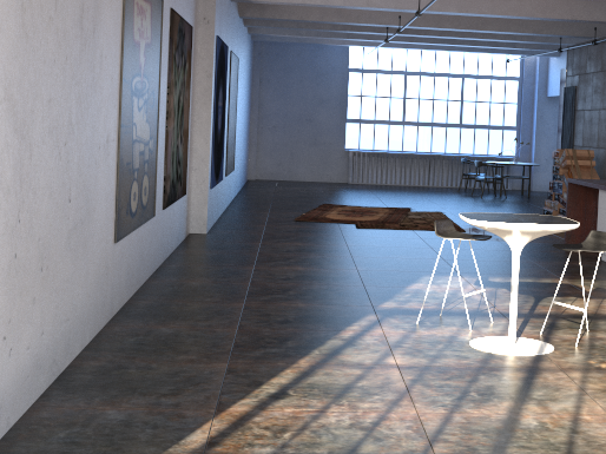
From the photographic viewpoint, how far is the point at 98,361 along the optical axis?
6.88m

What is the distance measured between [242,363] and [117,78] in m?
2.48

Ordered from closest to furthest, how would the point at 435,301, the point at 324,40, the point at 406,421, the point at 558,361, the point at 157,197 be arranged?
the point at 406,421 < the point at 558,361 < the point at 435,301 < the point at 157,197 < the point at 324,40

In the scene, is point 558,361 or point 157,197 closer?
point 558,361

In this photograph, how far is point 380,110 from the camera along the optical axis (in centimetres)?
2722

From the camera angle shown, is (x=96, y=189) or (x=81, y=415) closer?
(x=81, y=415)

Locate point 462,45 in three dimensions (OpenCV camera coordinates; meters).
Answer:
(3.63, -4.14, 23.42)

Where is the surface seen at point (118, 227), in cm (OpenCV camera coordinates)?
(-142, -1, 836)

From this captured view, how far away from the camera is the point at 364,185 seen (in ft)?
86.9

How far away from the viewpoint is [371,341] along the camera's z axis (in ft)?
25.2

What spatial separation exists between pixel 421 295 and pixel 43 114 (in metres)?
4.93

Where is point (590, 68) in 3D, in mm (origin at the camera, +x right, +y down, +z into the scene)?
(5380, -2961, 19066)

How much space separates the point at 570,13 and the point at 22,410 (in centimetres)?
1335

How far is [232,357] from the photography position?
23.2ft

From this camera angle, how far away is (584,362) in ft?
23.5

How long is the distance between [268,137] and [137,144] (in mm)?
18132

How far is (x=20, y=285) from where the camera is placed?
5467mm

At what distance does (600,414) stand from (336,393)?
153 cm

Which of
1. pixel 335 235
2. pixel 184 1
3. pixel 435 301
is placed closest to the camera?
pixel 435 301

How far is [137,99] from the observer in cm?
898

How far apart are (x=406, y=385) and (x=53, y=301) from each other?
2.14 meters

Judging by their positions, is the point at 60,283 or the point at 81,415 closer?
the point at 81,415

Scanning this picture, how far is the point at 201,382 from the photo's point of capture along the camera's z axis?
21.0ft
